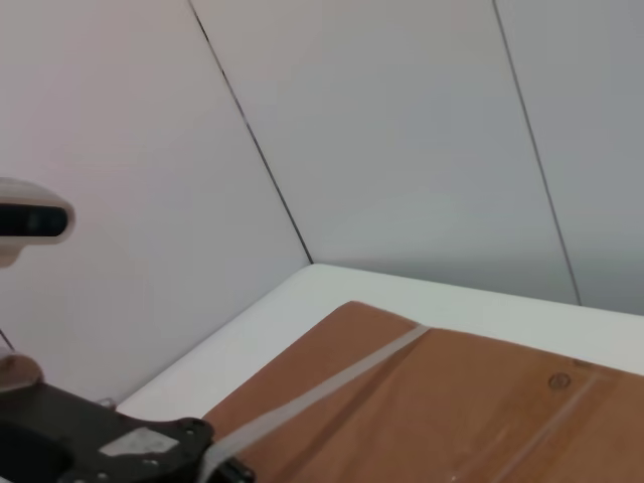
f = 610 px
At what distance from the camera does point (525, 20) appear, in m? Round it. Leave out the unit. 0.54
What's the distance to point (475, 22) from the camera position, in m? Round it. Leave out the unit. 0.57
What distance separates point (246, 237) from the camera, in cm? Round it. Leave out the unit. 95
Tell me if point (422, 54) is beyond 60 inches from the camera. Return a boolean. False
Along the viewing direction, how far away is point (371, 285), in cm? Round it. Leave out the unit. 85
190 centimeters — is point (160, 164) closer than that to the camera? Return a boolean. True
